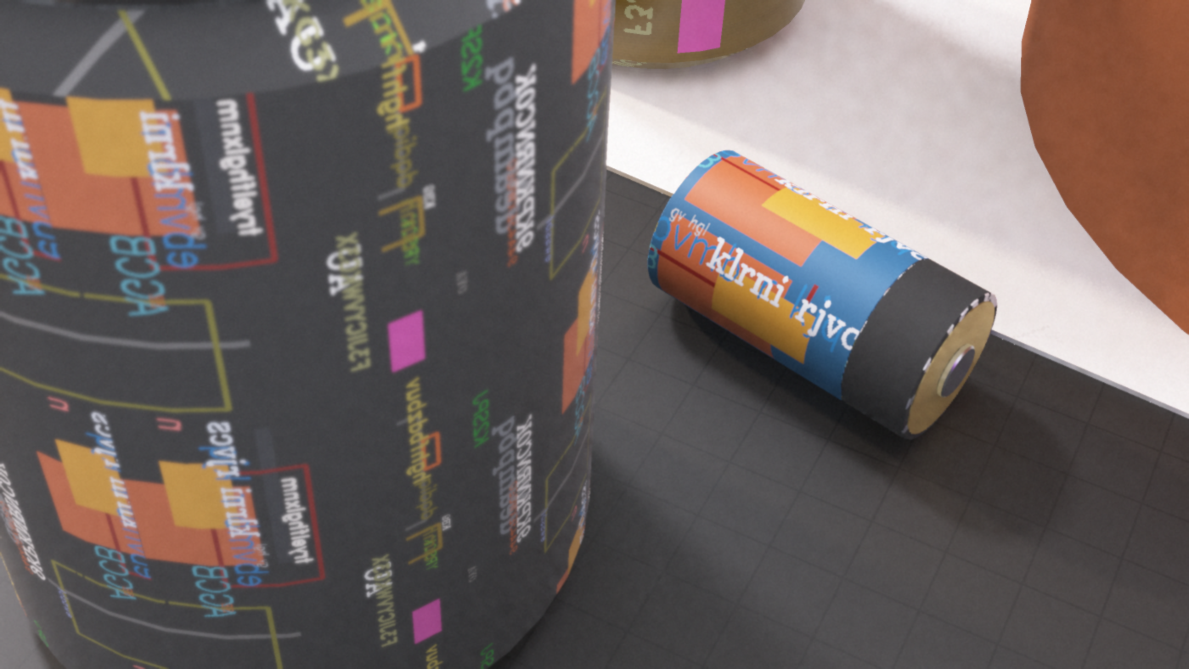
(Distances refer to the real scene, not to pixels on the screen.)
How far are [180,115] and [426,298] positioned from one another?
35mm

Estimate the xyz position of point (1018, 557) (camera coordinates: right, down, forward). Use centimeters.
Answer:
(6.3, 3.3, 24.0)

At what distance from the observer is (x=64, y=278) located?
0.490 feet

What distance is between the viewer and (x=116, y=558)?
0.600 ft

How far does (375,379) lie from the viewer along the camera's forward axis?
0.16m

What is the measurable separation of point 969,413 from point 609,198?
7.6 centimetres

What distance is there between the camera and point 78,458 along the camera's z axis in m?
0.17

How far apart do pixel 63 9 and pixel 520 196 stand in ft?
0.16

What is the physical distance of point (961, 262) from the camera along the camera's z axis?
0.28 m

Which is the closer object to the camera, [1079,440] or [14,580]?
[14,580]

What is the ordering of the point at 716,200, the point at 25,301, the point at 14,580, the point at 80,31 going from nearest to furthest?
the point at 80,31 < the point at 25,301 < the point at 14,580 < the point at 716,200

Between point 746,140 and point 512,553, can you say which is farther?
point 746,140

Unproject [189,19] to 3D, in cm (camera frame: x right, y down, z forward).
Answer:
(-3.3, -2.6, 13.3)

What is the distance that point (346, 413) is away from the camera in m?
0.17

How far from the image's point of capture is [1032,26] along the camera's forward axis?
311mm

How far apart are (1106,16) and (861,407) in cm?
8.0

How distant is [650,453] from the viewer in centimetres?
25.1

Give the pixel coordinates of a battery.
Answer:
(821, 291)
